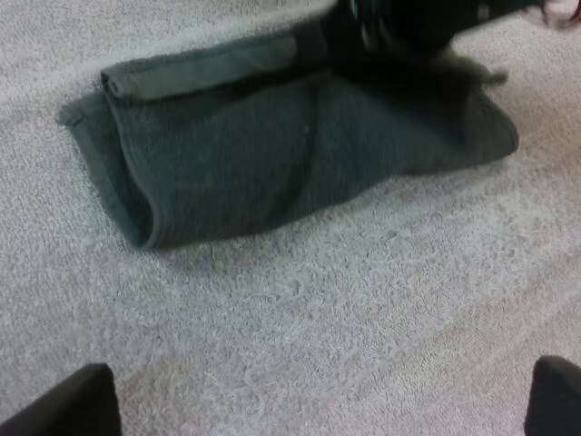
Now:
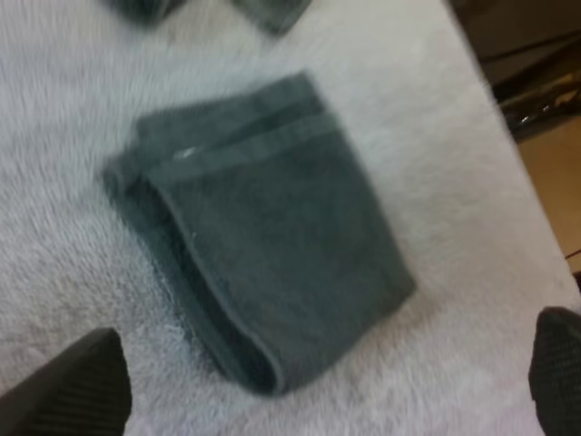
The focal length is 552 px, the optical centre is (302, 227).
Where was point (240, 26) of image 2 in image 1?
out of view
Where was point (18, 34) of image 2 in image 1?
out of view
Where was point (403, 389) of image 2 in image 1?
[531, 186]
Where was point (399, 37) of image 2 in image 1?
out of view
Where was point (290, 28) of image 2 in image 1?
out of view
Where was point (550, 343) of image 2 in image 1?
on the gripper
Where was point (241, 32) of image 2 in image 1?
out of view
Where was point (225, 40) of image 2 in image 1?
out of view
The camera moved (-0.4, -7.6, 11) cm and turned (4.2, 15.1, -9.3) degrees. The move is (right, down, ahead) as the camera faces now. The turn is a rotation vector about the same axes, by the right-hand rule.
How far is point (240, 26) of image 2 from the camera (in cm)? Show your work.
Same point in image 1: out of view, so can't triangulate
Estimated depth: about 35.4 cm
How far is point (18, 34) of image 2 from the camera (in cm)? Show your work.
Same point in image 1: out of view, so can't triangulate
Estimated depth: about 26.1 cm
